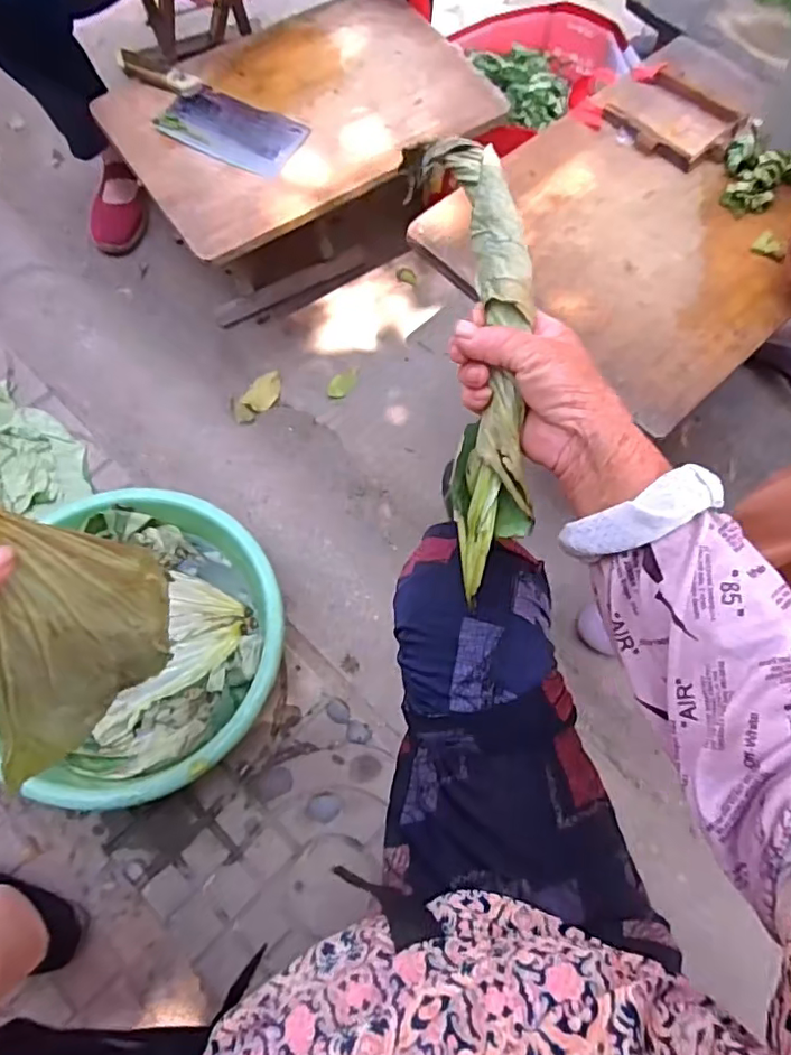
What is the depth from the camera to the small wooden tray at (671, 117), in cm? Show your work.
Opposite edges: (617, 82), (717, 148)
True size across the line of sight ≈ 13.4 cm
Apparent size = √((717 − 617)² + (148 − 82)²) = 120 px
Focal length ≈ 630 px
Depth = focal length × true size ÷ apparent size = 630 × 13.4 ÷ 120 = 70.3 cm
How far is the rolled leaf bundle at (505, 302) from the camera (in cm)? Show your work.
Opposite edges: (423, 147), (476, 595)
True size across the line of sight ≈ 29.9 cm
Apparent size = √((476 − 423)² + (595 − 147)²) = 451 px
Depth = focal length × true size ÷ apparent size = 630 × 29.9 ÷ 451 = 41.8 cm
